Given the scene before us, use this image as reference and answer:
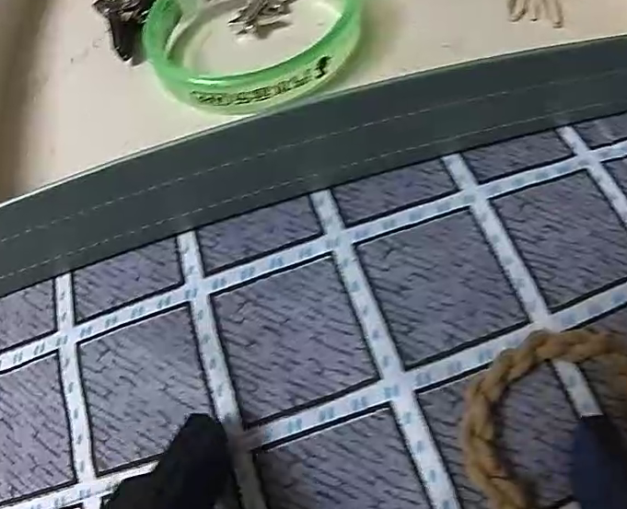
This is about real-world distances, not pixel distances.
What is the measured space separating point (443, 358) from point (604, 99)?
3.80 inches

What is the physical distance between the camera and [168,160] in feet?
0.425

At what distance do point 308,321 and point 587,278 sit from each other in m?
0.072

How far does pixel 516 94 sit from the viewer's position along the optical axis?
142 millimetres

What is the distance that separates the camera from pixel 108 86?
192mm

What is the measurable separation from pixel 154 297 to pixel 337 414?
0.058 metres

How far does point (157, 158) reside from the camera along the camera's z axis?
12.8 centimetres

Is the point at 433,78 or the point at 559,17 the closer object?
the point at 433,78

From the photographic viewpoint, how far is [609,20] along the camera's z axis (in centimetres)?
18.6

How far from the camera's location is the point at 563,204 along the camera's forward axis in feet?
0.479

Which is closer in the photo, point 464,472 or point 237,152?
point 464,472

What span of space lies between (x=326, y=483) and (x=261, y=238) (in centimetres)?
6.6

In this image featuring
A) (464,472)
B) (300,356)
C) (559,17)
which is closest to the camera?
(464,472)

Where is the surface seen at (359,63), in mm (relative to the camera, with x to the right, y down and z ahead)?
(14, -63, 180)

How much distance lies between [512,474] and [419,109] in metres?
0.090

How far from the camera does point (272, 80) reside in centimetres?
16.3

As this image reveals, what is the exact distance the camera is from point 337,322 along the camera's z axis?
0.446 ft

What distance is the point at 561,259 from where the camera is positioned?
0.137 m

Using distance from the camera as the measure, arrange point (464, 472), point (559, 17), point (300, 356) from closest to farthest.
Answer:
point (464, 472), point (300, 356), point (559, 17)

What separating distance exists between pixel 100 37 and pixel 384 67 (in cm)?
11.9

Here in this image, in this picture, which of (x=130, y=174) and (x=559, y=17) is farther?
(x=559, y=17)

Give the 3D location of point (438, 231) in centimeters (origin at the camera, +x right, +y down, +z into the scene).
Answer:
(3.3, -0.6, 14.6)

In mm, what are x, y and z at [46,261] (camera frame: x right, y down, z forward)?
(-75, 2, 147)
